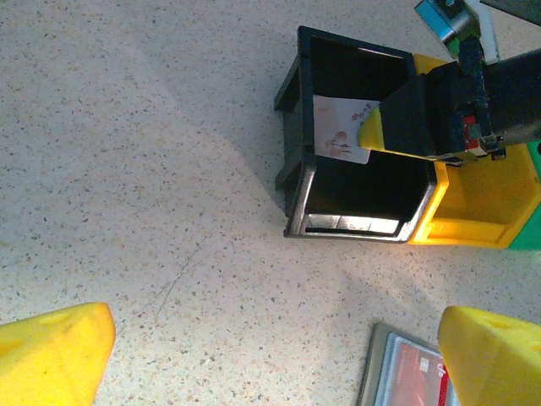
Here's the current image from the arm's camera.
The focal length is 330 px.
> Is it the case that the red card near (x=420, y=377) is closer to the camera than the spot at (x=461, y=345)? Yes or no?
no
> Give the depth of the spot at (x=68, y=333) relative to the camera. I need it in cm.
Close to 7 centimeters.
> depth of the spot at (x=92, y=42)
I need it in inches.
Estimated at 12 inches.
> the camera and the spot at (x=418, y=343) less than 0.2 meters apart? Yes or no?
no
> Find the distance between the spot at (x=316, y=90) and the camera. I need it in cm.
Roughly 35 centimeters from the viewpoint.
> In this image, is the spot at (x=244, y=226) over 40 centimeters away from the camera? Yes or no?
no
